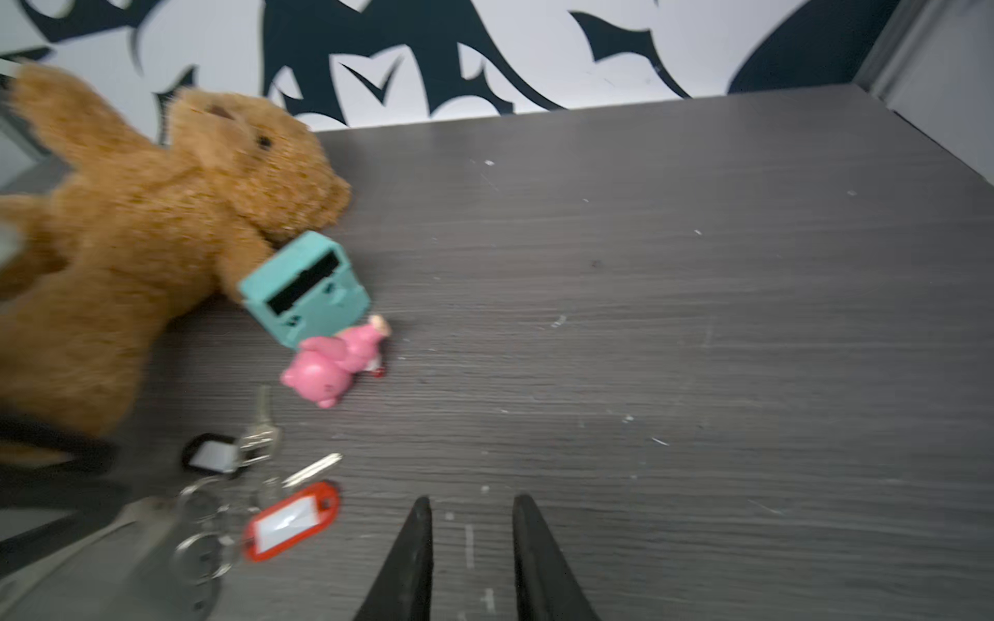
gripper advance needed to reach the teal toy at (x=305, y=296): 145 mm.
finger alignment to the tan teddy bear: Left by 219 mm / up by 30 mm.
distance from fingertips to the red tag: 134 mm.
the tan teddy bear z distance from camera: 247 mm.
the teal toy at (x=305, y=296) left/right from fingers: Left by 106 mm.
